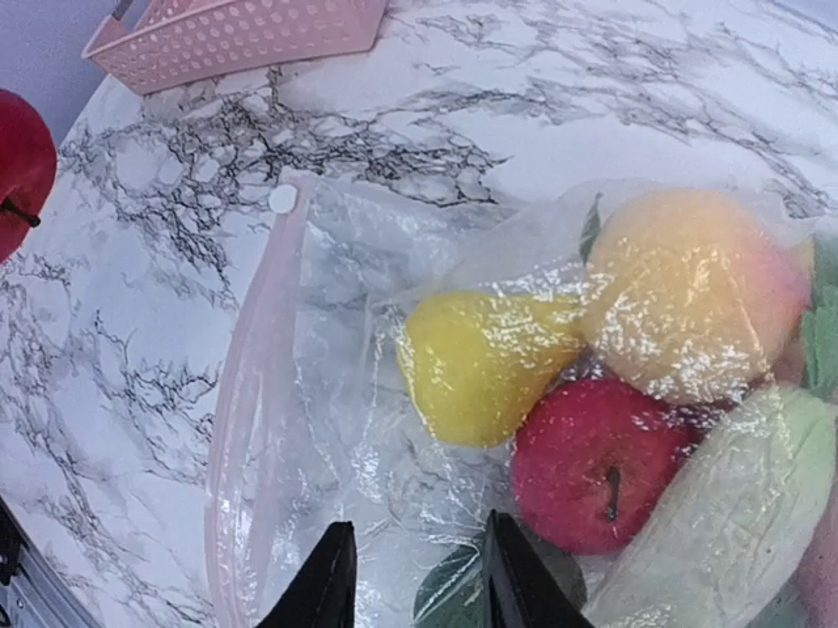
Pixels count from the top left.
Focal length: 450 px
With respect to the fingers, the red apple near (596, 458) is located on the right.
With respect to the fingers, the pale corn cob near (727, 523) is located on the right.
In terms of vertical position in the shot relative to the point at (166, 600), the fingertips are further up.
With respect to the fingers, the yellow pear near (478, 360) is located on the right.
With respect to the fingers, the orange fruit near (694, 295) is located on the right.
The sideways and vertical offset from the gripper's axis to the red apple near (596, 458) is 6.5cm to the right and 2.5cm down.
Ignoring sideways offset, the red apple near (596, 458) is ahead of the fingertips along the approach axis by 4.6cm.
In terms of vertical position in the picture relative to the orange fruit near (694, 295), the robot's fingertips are further down.
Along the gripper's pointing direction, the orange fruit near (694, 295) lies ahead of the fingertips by 4.1cm.
